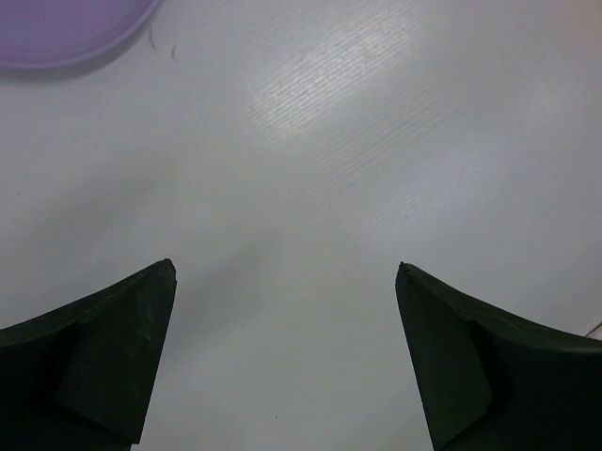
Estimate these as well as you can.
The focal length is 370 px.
depth of the surface at column 84, row 70
Measure in millimeters. Leave out the unit.

250

The surface at column 108, row 346 is it farther from camera than the surface at column 435, row 78? Return a boolean.

False

How far is the surface at column 137, row 416 from where the picture was taken, in millimeters? Leave out the unit.

113

Please tell me whether the surface at column 462, row 46 or the surface at column 442, row 350 is farther from the camera.

surface at column 462, row 46

Can you tell how far the surface at column 307, row 156 is from the camera, in millimeters? Leave out the unit.

296

